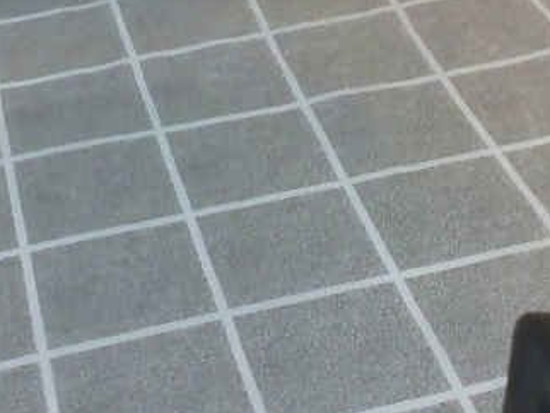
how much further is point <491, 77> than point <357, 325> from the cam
7.4 cm.
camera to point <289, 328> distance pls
27.3 cm.
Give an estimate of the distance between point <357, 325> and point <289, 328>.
1.8 cm.
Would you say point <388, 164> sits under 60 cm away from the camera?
Yes.
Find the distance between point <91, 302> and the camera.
27.8 cm.
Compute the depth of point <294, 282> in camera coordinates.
28.4 cm.
